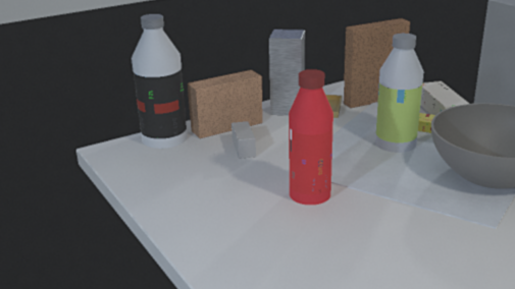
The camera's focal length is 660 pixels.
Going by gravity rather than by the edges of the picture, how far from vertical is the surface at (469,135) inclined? About 39 degrees.
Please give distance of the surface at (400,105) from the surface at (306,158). About 19 cm.
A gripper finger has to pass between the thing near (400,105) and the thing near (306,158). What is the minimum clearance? About 13 cm.
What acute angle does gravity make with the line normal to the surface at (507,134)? About 53 degrees.
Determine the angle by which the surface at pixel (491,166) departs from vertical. About 15 degrees.
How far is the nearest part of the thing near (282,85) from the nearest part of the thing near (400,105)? About 14 cm.
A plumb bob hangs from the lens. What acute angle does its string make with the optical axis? About 64 degrees.
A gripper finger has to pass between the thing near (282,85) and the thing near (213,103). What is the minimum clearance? About 3 cm.
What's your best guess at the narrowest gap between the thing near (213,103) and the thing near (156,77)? About 1 cm.
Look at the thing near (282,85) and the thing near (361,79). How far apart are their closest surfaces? About 6 cm.
